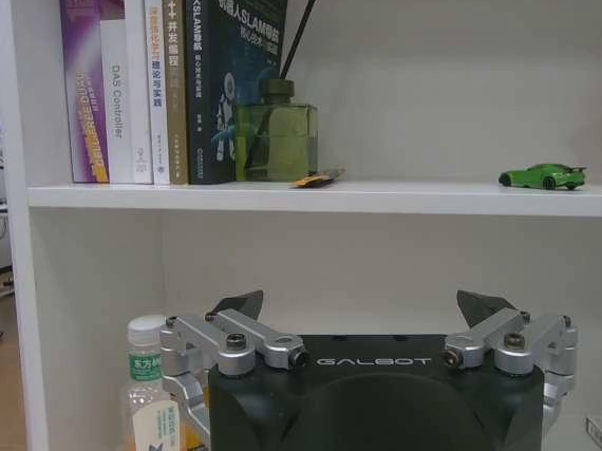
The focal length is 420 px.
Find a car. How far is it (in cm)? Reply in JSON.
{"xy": [542, 176], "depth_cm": 39.2}
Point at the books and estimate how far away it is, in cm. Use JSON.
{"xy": [174, 66], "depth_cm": 41.4}
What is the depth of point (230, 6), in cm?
45.0
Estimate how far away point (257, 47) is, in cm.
51.8
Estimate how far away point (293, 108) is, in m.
0.464
